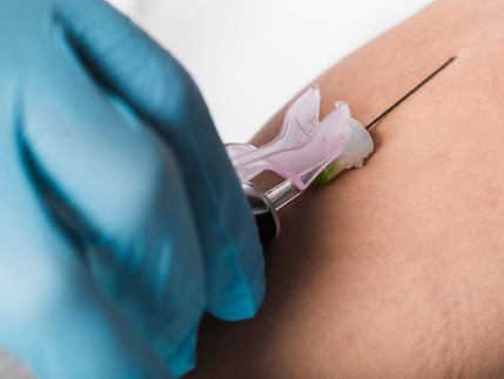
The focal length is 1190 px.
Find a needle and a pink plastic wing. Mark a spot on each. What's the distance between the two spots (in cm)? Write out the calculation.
Needle: pixel (408, 93), depth: about 24.8 cm
Pink plastic wing: pixel (297, 143), depth: about 23.1 cm
Offset in the image plane: about 2.4 cm
Depth offset = 24.8 - 23.1 = 1.7 cm
Distance = sqrt(offset in the image plane^2 + depth offset^2) = sqrt(2.4^2 + 1.7^2) = 2.9 cm
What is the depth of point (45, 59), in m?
0.20
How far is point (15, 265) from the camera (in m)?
0.19
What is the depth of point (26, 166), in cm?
19.3
